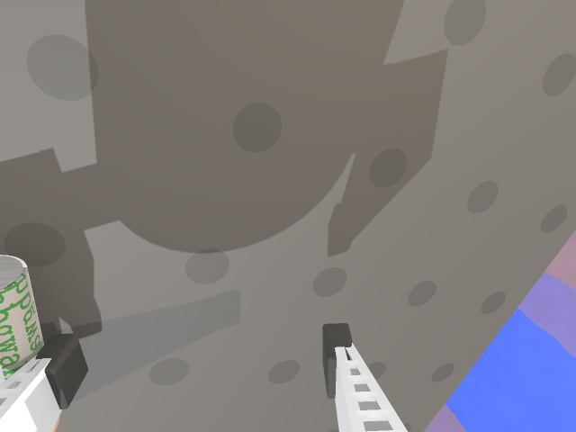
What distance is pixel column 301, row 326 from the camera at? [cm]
approximately 17 cm
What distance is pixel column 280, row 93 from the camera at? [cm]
approximately 12 cm
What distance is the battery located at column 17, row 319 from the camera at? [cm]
approximately 11 cm
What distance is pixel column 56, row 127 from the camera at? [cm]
approximately 10 cm
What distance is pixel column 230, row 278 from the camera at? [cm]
approximately 14 cm
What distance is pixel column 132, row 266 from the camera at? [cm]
approximately 13 cm
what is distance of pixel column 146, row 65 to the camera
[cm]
approximately 10 cm
